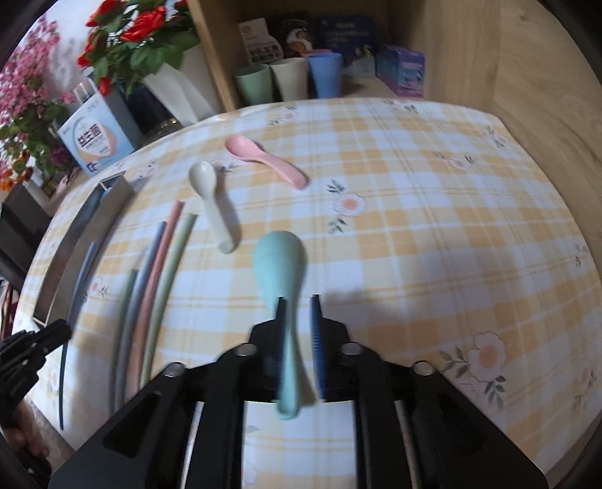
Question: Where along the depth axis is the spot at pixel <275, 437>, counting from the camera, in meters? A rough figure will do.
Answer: 0.11

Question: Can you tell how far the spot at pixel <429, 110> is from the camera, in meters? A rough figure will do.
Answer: 0.30

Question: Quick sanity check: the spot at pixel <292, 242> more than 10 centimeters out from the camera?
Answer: Yes

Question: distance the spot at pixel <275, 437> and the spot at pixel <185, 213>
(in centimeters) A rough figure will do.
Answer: 24

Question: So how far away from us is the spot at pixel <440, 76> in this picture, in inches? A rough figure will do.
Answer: 12

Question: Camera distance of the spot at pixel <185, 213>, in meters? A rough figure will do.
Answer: 0.24

